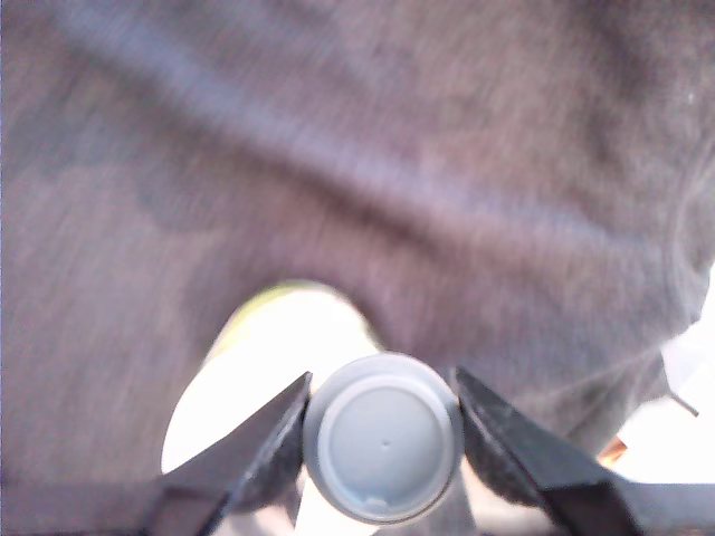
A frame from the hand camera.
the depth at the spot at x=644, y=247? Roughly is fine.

approximately 10 inches

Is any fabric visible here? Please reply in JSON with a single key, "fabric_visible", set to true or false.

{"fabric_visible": true}

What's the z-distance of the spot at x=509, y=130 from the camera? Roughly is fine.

approximately 9 inches

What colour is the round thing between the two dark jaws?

It is grey.

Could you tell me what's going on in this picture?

A gripper with dark jaws holds a round grey object in front of a rumpled, dark greyish-purple cloth, with a very bright, whitish rounded object just behind it.

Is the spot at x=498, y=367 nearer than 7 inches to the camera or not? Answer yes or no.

no

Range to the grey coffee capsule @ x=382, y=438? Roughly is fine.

approximately 4 inches

